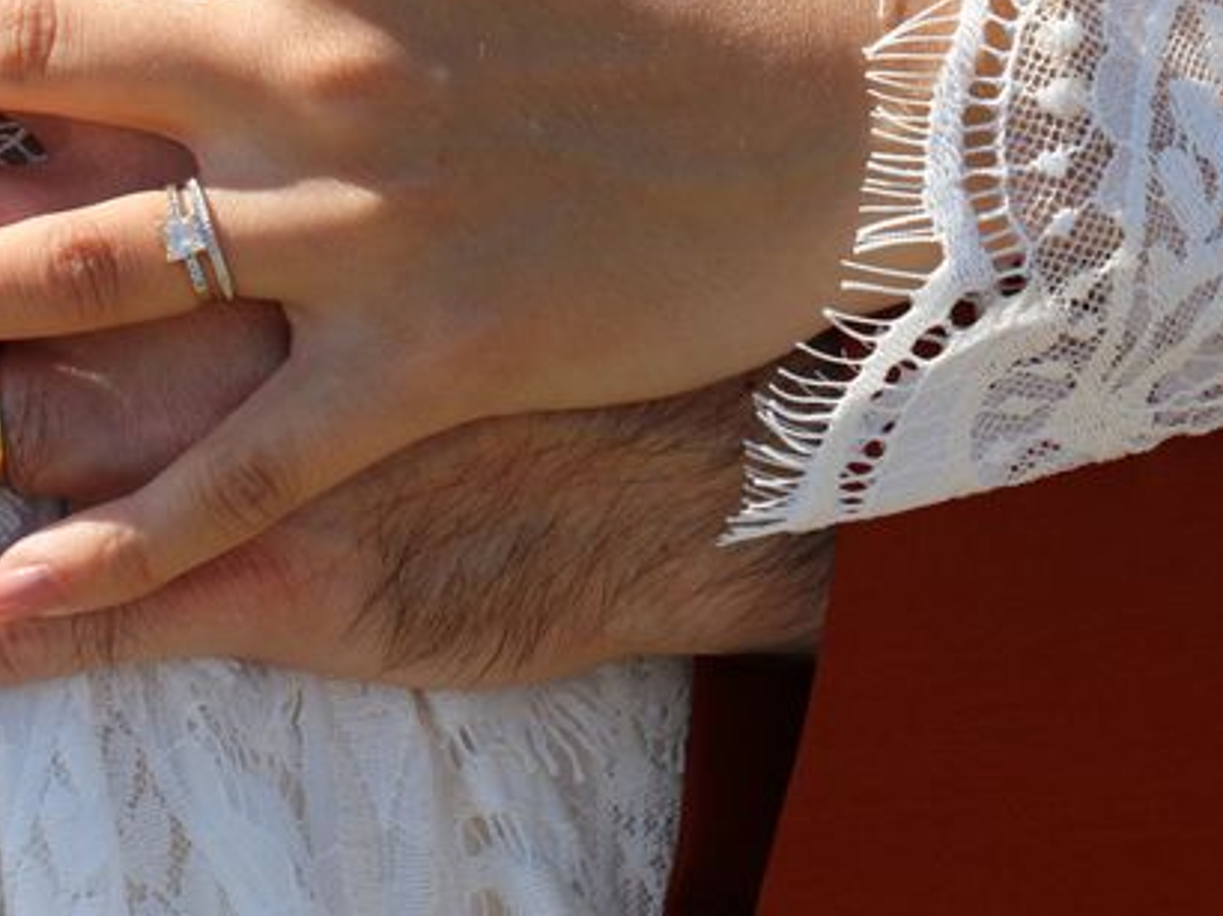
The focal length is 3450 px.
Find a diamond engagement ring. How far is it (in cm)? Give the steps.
Position in the image: (195, 240)
Endpoints: (174, 186), (213, 296)
Span in pixels = √((213 - 174)² + (296 - 186)²) = 117 px
Actual span ≈ 1.7 cm
Distance = focal length × actual span / span in pixels = 3450 × 1.7 / 117 = 50.1 cm
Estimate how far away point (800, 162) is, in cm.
50.4
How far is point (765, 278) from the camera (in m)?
0.506
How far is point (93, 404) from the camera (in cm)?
51.6
